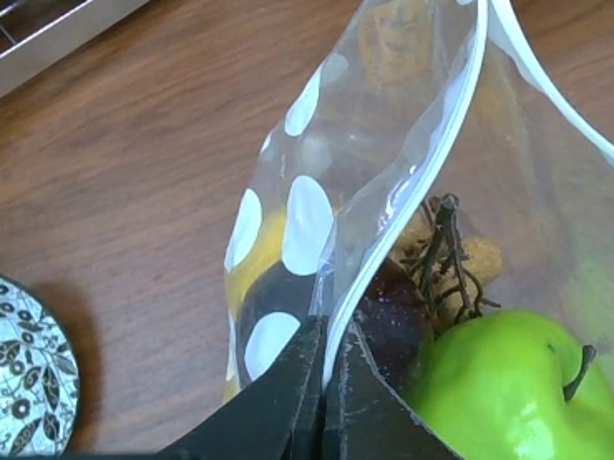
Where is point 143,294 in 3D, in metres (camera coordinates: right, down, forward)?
(-0.083, 0.033, 0.340)

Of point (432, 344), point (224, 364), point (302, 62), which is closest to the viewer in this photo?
point (432, 344)

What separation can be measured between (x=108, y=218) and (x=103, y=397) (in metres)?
0.09

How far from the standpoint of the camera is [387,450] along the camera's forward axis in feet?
0.26

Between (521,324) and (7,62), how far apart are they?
268mm

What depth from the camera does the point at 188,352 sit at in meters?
0.33

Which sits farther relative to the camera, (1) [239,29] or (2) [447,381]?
(1) [239,29]

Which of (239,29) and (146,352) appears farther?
(239,29)

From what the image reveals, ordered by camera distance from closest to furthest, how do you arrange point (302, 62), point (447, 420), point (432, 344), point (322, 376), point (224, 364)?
point (322, 376), point (447, 420), point (432, 344), point (224, 364), point (302, 62)

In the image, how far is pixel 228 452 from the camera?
0.08 m

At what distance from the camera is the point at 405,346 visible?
0.23 meters

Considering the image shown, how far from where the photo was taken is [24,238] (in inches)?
13.84

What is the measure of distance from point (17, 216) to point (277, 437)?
1.017 feet

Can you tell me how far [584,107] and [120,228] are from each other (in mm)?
258

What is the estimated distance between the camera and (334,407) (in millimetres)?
97

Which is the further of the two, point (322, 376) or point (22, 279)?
point (22, 279)

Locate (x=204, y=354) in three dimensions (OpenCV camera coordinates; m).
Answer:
(-0.051, 0.062, 0.331)

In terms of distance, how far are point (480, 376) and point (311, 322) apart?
100mm

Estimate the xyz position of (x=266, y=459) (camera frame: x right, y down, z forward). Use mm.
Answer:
(-5, 27, 76)

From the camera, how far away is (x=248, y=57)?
14.29 inches

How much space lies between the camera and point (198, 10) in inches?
14.62

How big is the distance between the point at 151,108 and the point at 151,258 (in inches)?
3.25

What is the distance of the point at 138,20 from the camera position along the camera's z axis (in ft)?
1.22
